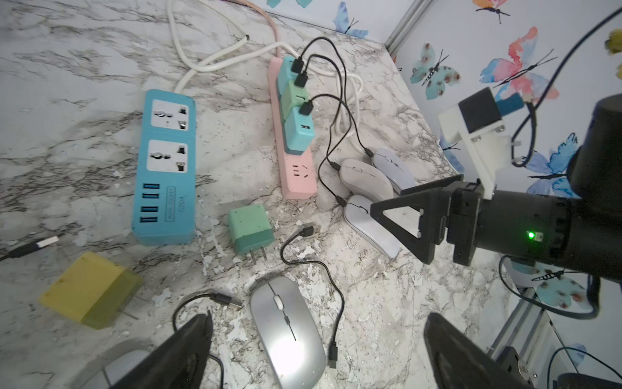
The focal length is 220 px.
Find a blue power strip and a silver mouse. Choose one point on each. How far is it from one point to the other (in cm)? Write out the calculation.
Blue power strip: at (165, 168), depth ≈ 21.8 cm
Silver mouse: at (289, 333), depth ≈ 22.4 cm
Offset across the image ≈ 20.1 cm
Depth offset = 22.4 − 21.8 = 0.6 cm
Total distance = √(offset across the image² + depth offset²) = √(20.1² + 0.6²) = 20.1 cm
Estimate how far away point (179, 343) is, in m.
0.073
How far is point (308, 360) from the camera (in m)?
0.224
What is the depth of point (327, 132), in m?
0.394
